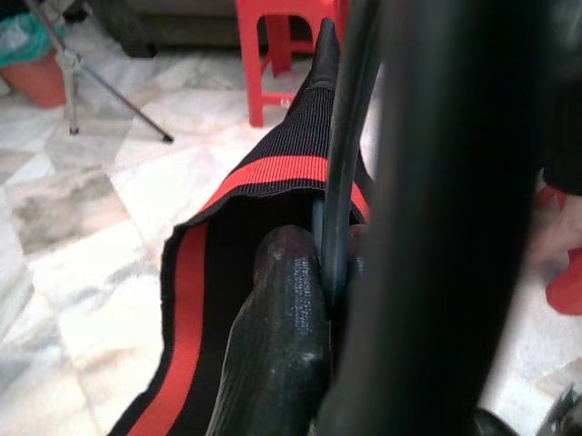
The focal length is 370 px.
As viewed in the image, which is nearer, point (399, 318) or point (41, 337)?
point (399, 318)

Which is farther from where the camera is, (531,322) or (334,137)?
(531,322)

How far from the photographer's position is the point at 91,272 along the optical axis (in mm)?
963

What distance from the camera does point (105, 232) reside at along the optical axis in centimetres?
103.2

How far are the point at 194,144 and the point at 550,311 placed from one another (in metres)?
1.070

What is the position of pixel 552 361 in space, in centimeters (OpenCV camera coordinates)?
(53.8, 30.1, 74.7)

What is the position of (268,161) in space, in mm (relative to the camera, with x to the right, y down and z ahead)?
(-7, -16, 109)

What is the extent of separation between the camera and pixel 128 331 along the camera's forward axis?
2.812 feet

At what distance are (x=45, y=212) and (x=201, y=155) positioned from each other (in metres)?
0.497

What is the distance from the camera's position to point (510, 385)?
2.403ft

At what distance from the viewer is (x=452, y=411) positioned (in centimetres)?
6.1

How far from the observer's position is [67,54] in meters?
1.001

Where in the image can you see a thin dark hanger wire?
(341,181)

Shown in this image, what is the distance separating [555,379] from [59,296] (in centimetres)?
114.6

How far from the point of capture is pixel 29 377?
82.3cm

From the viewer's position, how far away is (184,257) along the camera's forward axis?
118 millimetres

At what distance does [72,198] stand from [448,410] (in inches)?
50.21
